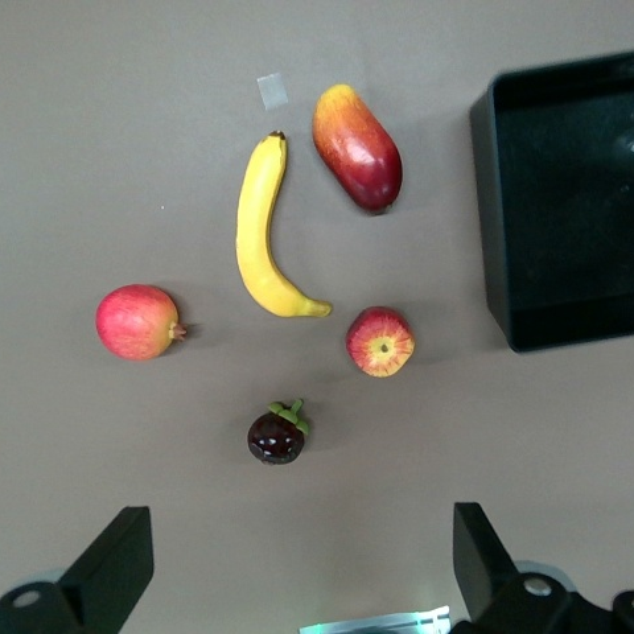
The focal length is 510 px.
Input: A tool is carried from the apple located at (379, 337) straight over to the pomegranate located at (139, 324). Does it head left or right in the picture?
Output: left
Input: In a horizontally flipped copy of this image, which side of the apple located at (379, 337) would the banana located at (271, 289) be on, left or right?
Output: right
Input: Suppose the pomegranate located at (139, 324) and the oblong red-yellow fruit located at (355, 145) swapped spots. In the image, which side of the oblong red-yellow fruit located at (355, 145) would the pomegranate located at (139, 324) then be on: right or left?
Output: right
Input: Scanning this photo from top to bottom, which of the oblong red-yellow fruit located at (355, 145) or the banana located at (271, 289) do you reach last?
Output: the banana
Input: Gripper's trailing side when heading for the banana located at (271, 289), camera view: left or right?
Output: right
